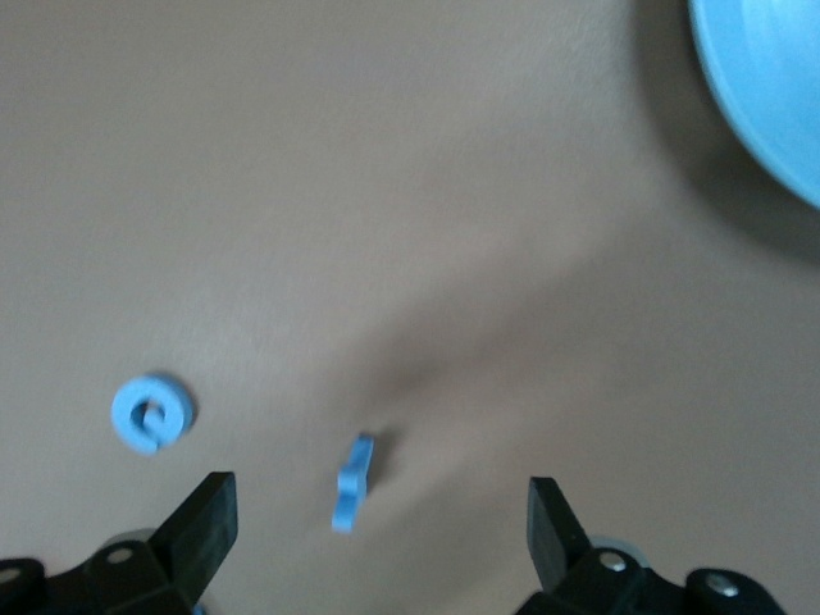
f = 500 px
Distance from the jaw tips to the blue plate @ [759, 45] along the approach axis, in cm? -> 2.8 cm
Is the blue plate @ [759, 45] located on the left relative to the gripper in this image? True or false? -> false
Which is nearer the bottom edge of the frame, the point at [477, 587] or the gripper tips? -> the point at [477, 587]
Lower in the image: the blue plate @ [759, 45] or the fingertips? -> the fingertips
